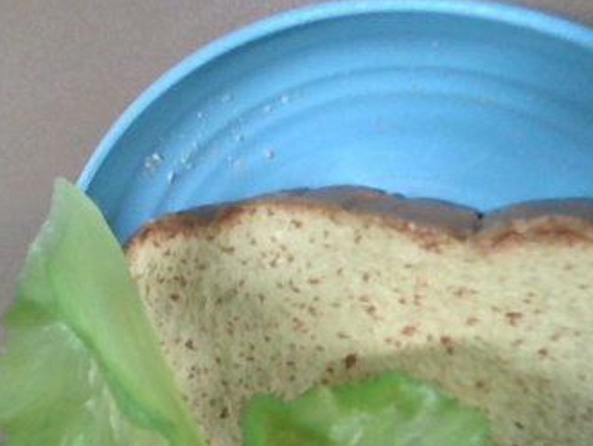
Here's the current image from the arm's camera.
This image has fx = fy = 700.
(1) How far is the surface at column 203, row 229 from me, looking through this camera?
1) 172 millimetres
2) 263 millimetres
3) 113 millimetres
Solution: 1
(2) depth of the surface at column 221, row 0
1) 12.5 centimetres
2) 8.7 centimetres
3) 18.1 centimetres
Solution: 3
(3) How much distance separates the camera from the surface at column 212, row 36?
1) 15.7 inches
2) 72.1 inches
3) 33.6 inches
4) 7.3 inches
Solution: 4
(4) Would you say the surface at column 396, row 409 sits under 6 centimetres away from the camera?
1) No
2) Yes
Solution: 1
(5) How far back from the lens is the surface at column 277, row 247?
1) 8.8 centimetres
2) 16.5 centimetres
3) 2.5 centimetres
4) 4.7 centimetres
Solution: 2
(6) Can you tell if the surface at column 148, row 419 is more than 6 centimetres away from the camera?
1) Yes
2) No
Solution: 1
